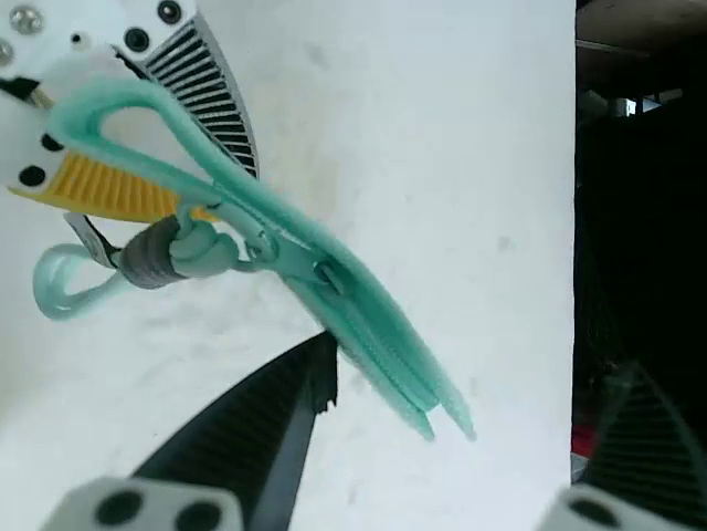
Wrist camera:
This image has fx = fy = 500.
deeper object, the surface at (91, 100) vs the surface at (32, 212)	surface at (32, 212)
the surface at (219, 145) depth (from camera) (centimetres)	15.6
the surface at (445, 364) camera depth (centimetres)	41.5
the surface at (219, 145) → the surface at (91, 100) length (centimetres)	4.2
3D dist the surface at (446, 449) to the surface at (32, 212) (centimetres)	34.3
